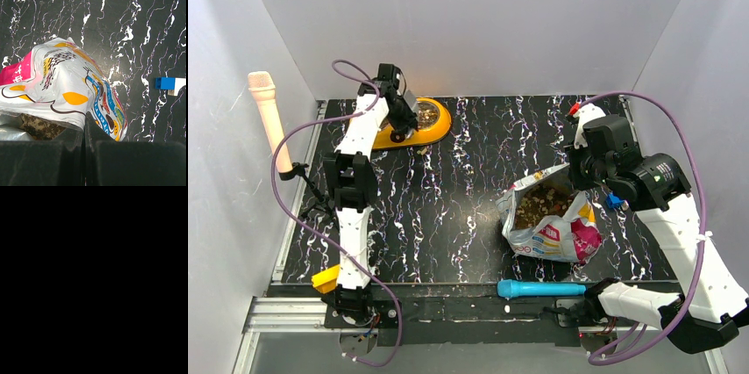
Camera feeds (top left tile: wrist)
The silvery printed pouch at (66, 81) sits 14.4 cm from the camera.
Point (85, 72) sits 17.2 cm from the camera.
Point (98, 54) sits 43.4 cm from the camera.
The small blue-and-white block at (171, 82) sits 42.3 cm from the camera.
